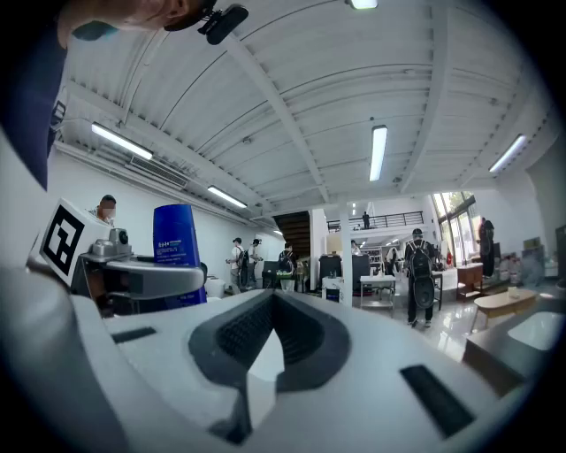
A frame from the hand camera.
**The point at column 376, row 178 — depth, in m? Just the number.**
1.922

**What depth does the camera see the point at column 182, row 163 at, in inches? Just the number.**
85.0

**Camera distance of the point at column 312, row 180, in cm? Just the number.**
274.8

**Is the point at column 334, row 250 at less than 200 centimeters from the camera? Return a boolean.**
False

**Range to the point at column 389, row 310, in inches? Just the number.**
79.9

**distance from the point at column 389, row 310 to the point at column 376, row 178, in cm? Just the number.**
269.8

